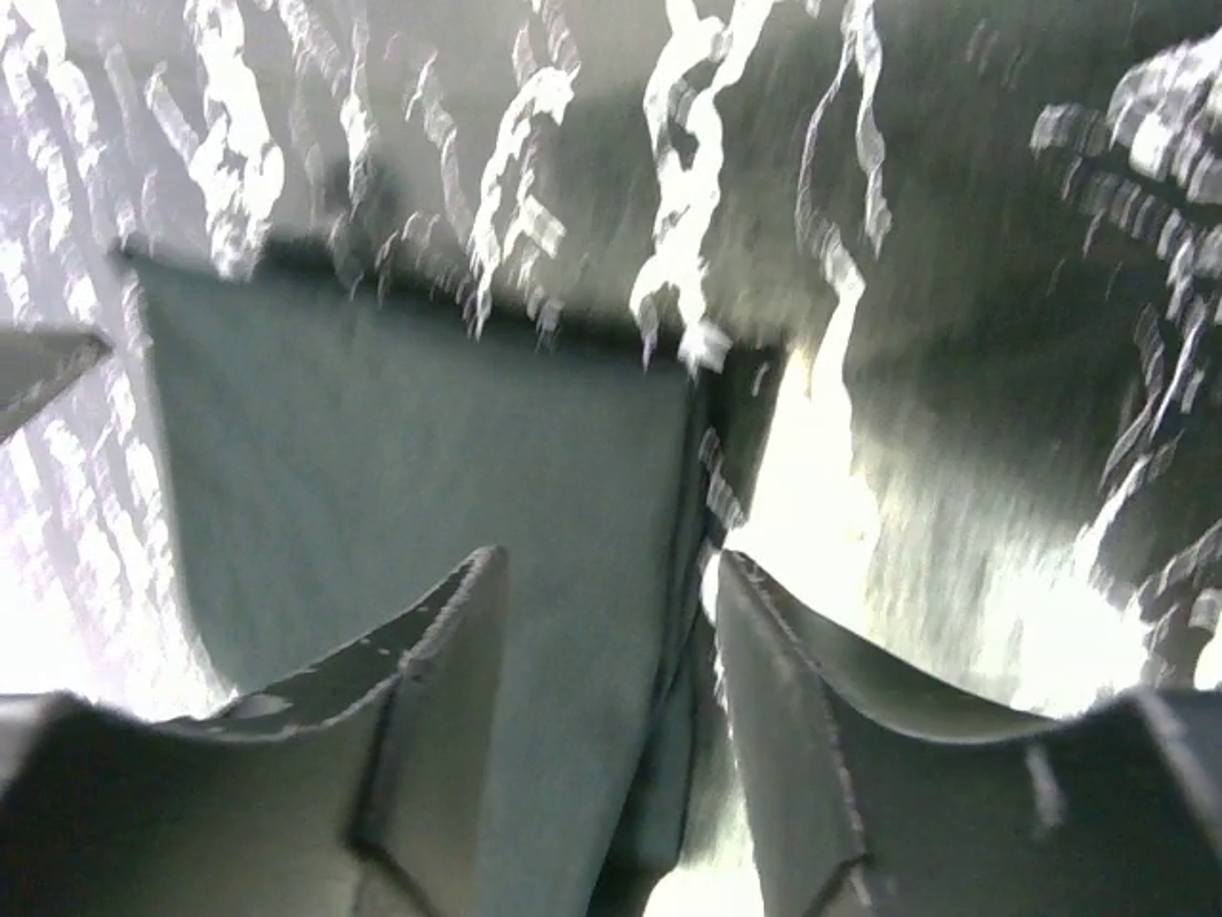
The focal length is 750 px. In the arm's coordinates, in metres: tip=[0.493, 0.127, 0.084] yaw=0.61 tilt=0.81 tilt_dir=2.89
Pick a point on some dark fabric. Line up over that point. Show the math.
Dark fabric: at (354, 444)
Spot straight below the gripper: (760, 473)
Offset right in the picture ≈ -0.163 m
Offset up in the picture ≈ -0.011 m (as if seen from straight overhead; perspective puts the point's pixel above the landing spot)
Picture right, in the arm's axes = (cos(yaw), sin(yaw)) = (cos(0.61), sin(0.61)) = (0.820, 0.573)
Picture up, in the arm's axes = (-sin(yaw), cos(yaw)) = (-0.573, 0.820)
Move = offset right × picture right + offset up × picture up = -0.163 × (0.820, 0.573) + (-0.011) × (-0.573, 0.820) = (-0.127, -0.102) m
New position = tip + move = (0.493, 0.127) + (-0.127, -0.102) = (0.366, 0.025) m
Length of the move = √((-0.127)² + (-0.102)²) = 0.163 m
Lined up to begin with (within 0.02 m)? 0.163 ≥ 0.02, so no
